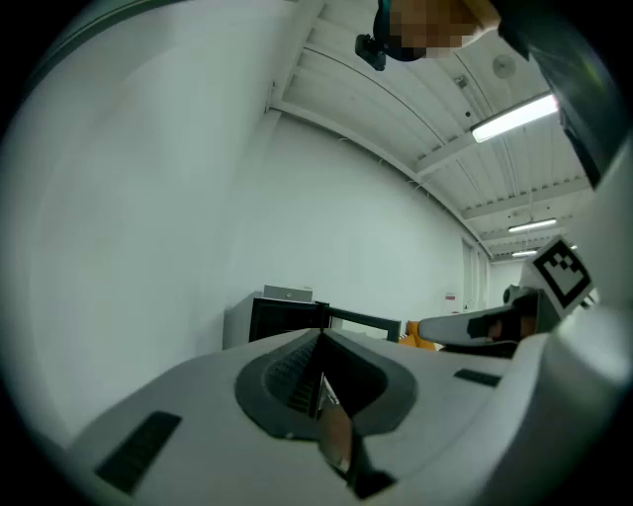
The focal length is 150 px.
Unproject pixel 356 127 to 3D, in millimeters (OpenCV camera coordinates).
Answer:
(437, -1407, 1359)

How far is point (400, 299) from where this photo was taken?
1517 mm

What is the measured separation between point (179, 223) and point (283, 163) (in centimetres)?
100.0

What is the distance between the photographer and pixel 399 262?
1.570 m

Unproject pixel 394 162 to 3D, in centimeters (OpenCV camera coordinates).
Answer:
(97.5, -115.5, 161.1)

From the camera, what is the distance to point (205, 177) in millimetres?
572

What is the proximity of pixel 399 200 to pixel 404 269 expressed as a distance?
2.893 ft

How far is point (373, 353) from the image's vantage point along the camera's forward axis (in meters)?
0.068

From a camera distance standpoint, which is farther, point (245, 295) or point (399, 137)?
point (399, 137)

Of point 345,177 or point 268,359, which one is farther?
point 345,177

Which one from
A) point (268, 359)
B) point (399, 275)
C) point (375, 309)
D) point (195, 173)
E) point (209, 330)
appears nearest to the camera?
point (268, 359)

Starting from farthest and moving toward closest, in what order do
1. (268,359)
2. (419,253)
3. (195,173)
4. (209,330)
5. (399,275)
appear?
(419,253) → (399,275) → (209,330) → (195,173) → (268,359)

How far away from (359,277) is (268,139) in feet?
4.884

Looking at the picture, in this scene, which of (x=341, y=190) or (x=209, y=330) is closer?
(x=209, y=330)

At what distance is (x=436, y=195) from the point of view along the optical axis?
1990 mm

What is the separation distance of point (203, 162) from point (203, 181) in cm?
9.2

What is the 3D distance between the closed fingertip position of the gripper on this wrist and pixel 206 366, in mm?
85

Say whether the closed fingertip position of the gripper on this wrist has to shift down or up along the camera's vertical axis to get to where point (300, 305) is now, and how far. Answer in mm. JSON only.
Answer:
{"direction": "down", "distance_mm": 215}

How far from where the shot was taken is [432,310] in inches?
70.88

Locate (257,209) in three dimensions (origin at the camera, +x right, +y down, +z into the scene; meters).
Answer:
(-0.445, -0.327, 1.041)

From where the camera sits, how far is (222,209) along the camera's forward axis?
896mm

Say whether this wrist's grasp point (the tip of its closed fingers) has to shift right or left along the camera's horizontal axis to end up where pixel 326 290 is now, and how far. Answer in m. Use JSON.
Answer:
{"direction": "right", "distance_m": 0.067}

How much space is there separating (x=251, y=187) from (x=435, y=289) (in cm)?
263.1

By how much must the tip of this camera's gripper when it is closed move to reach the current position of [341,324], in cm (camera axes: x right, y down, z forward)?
(10.8, 29.2, 56.1)

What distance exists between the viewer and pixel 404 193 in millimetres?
1796

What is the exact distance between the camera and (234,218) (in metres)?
0.931

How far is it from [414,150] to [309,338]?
94.28 inches
